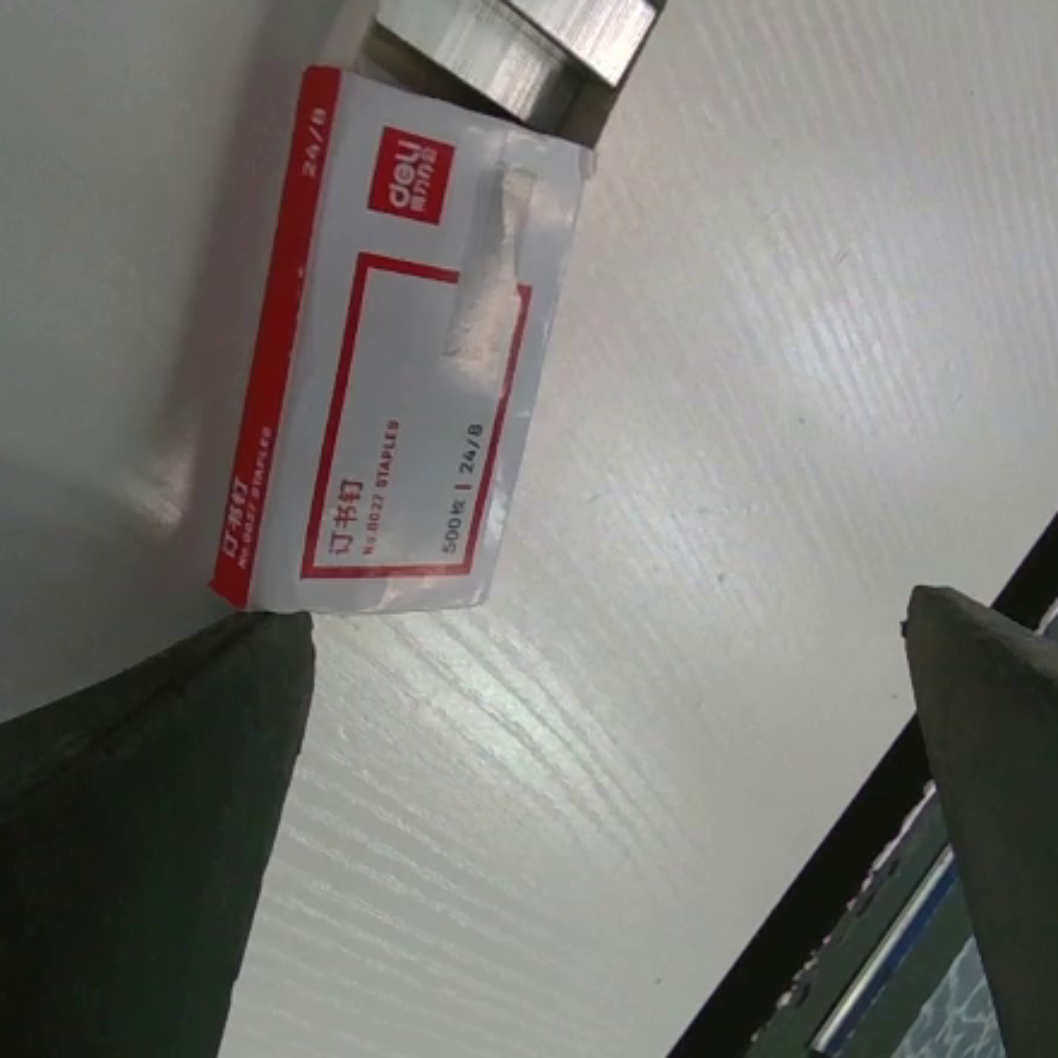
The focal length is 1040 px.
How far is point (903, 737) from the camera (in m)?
0.320
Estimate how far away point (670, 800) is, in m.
0.240
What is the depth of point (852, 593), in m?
0.262
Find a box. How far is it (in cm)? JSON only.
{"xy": [428, 207], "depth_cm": 13.1}
